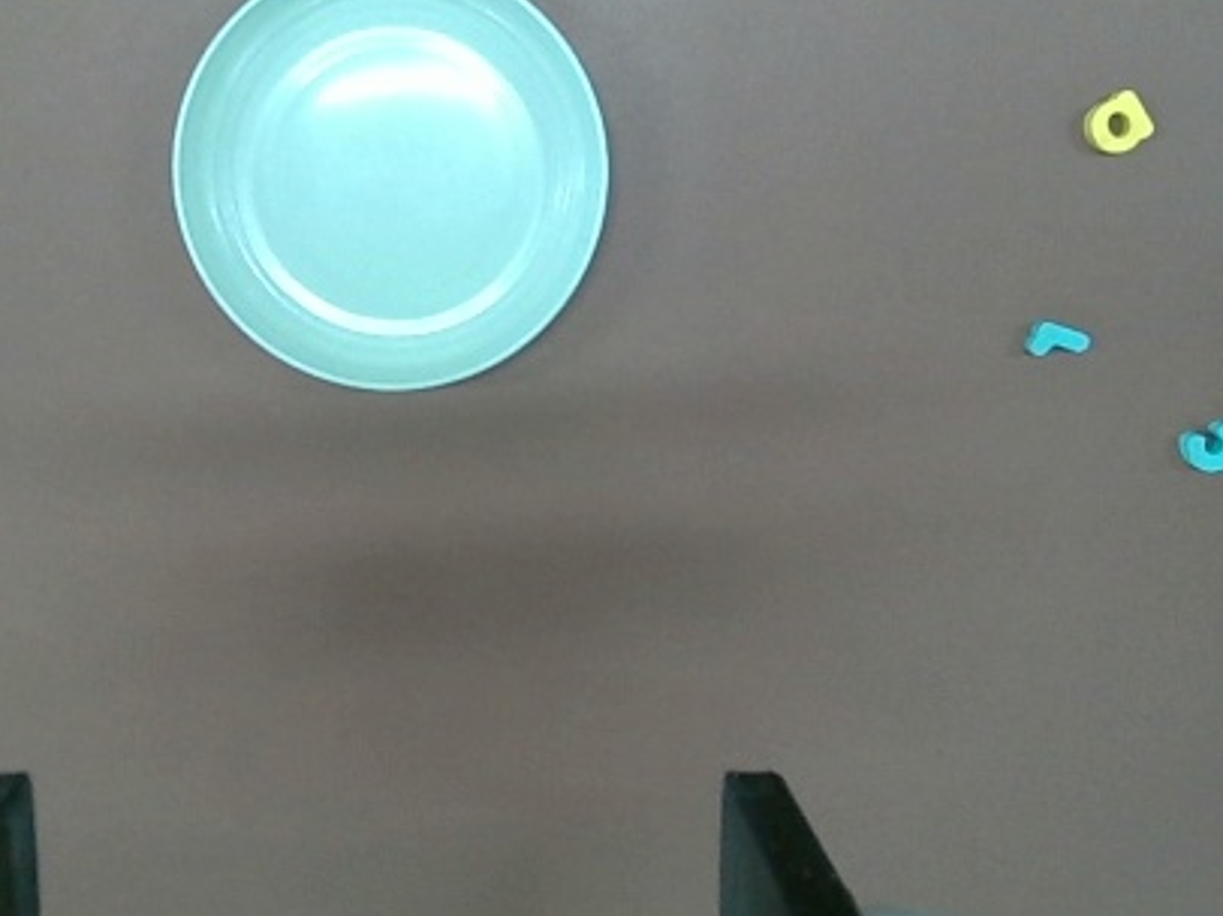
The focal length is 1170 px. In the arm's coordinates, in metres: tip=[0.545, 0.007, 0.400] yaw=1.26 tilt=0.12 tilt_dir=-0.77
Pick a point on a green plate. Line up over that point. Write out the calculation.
Green plate: at (390, 155)
Where the gripper would land: (479, 322)
Offset right in the image ≈ -0.041 m
Offset up in the image ≈ 0.078 m
Image right, in the arm's axes = (cos(yaw), sin(yaw)) = (cos(1.26), sin(1.26)) = (0.306, 0.952)
Image up, in the arm's axes = (-sin(yaw), cos(yaw)) = (-0.952, 0.306)
Move = offset right · image right + offset up · image up = -0.041 · (0.306, 0.952) + 0.078 · (-0.952, 0.306) = (-0.087, -0.015) m
New position = tip + move = (0.545, 0.007) + (-0.087, -0.015) = (0.458, -0.008) m
Length of the move = √((-0.087)² + (-0.015)²) = 0.088 m
Already lined up (within 0.02 m)? 0.088 ≥ 0.02, so no
